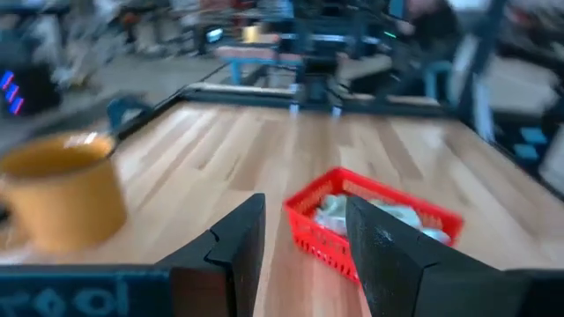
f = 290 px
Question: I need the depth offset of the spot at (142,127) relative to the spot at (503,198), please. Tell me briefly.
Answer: 185 mm behind.

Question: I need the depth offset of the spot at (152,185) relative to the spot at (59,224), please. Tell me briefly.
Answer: 137 mm behind.

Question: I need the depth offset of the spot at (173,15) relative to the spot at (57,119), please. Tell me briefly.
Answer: 1504 mm behind.

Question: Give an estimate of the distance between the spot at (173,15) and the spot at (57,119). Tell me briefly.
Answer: Around 2351 mm.

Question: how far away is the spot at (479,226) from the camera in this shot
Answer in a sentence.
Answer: It's about 357 mm away.

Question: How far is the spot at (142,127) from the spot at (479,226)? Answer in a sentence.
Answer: That's roughly 618 mm.

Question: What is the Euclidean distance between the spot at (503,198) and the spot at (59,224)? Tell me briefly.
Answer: About 561 mm apart.

